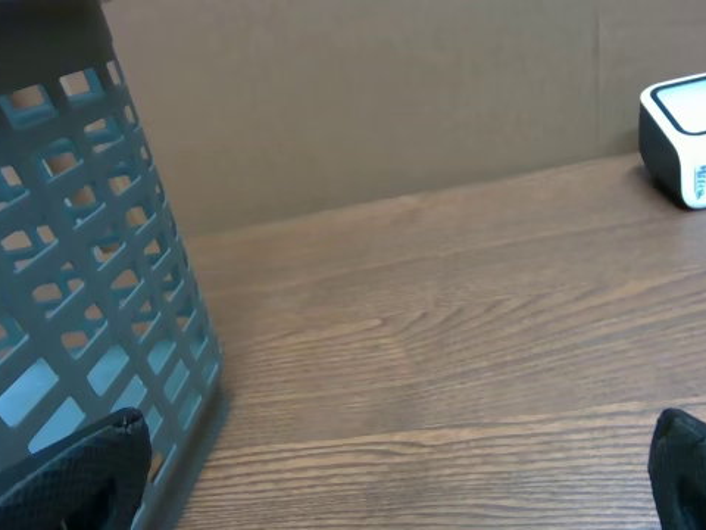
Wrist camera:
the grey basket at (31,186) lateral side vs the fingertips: left
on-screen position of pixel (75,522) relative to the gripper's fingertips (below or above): below
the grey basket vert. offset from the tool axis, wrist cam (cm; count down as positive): -1.5
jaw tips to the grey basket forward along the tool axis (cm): 12.3
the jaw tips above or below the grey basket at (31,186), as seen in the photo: below
